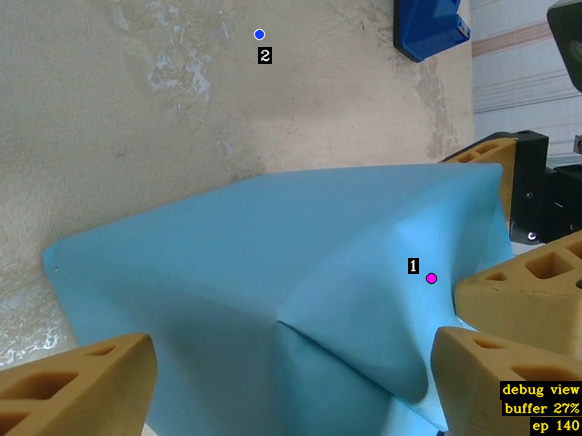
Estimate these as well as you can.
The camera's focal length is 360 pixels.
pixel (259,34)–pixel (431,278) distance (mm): 221
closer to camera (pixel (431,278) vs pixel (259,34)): pixel (431,278)
